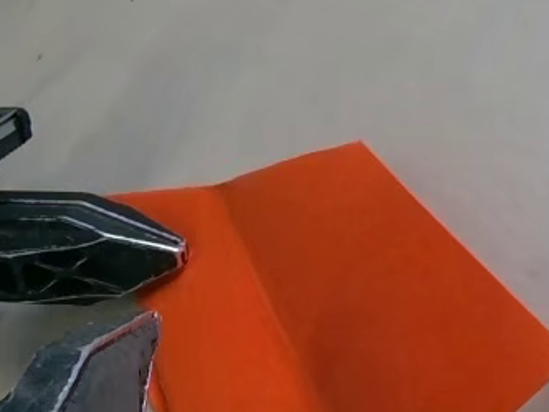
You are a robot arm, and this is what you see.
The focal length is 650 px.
**Question:** Out of the spot at [443, 351] and the spot at [243, 91], which one is the farther away?
**Answer:** spot at [243, 91]

**Question:** How far off is the spot at [209, 224] from whoever took this picture? Answer in inches. Number only.
**Answer:** 6.3

**Question:** What's the z-distance of the spot at [248, 38] from the camera? Answer in inches. Number only.
**Answer:** 8.8

